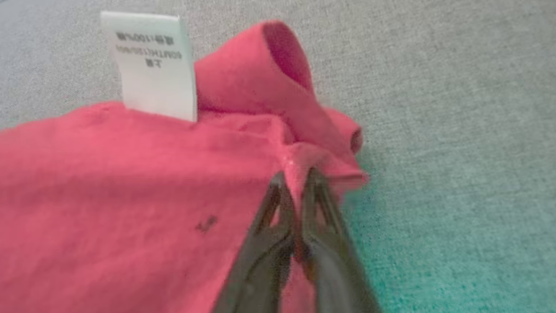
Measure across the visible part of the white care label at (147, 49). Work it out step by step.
Real size ≈ 3.1 cm
Edges: (146, 13), (150, 112)
Apparent size = sqrt((150 - 146)^2 + (112 - 13)^2) = 99 px
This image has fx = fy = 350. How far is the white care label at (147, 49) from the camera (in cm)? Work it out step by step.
Depth = focal length * real size / apparent size = 350 * 3.1 / 99 = 11.0 cm
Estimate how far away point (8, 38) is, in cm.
27.4
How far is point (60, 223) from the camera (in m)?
0.105
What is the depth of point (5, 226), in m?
0.104
